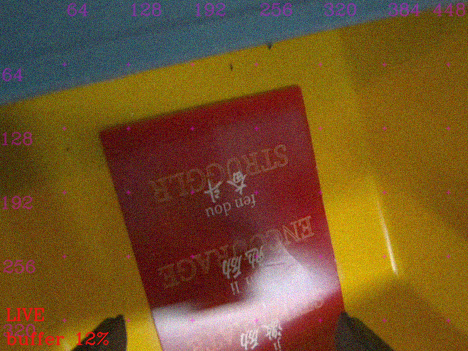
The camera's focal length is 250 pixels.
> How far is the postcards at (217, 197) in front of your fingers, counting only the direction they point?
Approximately 0.045 m
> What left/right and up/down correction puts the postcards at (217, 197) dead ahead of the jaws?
Left 0.002 m and up 0.025 m
